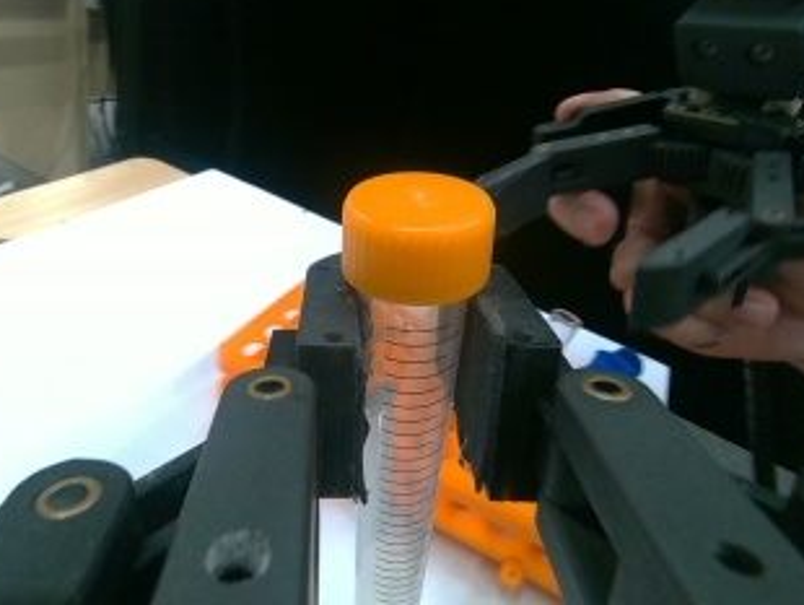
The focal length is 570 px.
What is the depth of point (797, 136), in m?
0.19
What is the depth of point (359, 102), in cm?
118.7
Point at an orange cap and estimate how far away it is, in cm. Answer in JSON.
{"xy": [418, 214], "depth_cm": 8.6}
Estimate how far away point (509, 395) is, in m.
0.08
